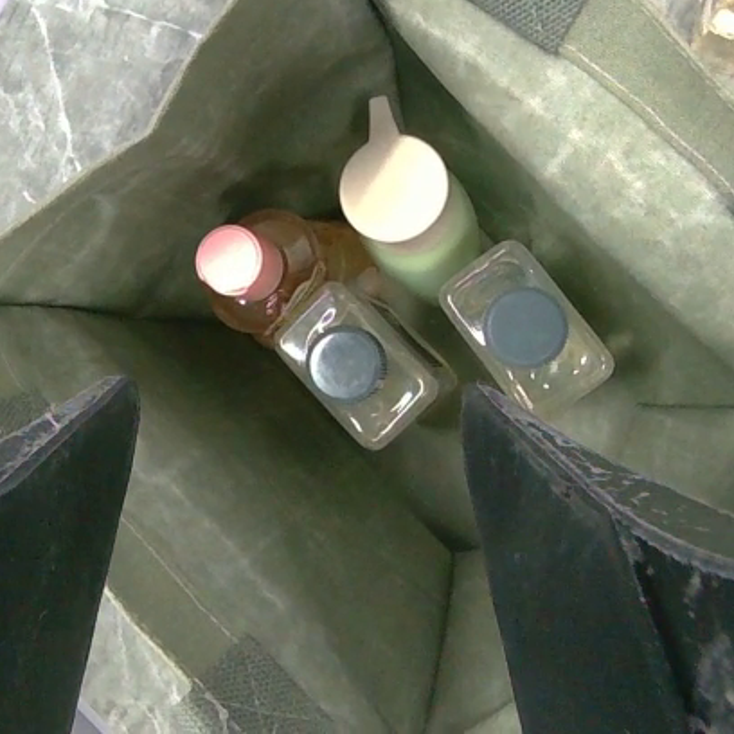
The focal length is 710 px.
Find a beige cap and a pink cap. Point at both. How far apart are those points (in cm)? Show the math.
Beige cap: pixel (396, 180), depth ≈ 30.7 cm
Pink cap: pixel (240, 265), depth ≈ 30.3 cm
Difference in the image plane ≈ 7.7 cm
Depth difference = 30.7 - 30.3 = 0.4 cm
Distance = √(difference in the image plane² + depth difference²) = √(7.7² + 0.4²) = 7.7 cm
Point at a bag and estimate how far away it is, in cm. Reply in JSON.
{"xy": [295, 572], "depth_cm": 28.3}
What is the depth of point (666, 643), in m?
0.07
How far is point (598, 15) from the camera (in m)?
0.20
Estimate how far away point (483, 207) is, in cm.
42.3
